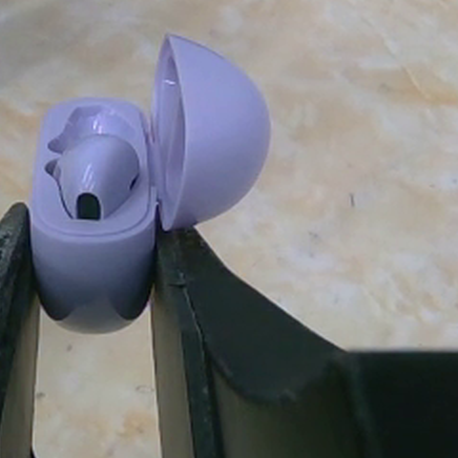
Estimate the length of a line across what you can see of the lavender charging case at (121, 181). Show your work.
Actual size ≈ 4.8 cm
Edges: (36, 278), (229, 61)
Size in the image = sqrt((229 - 36)^2 + (278 - 61)^2) = 290 px
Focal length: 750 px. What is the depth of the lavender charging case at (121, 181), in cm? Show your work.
Depth = focal length * actual size / size in the image = 750 * 4.8 / 290 = 12.4 cm
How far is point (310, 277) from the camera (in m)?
0.334
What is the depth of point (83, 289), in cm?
11.6
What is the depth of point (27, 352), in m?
0.114
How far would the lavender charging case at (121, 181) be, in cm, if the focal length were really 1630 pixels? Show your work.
Depth = focal length * actual size / size in the image = 1630 * 4.8 / 290 = 27.0 cm
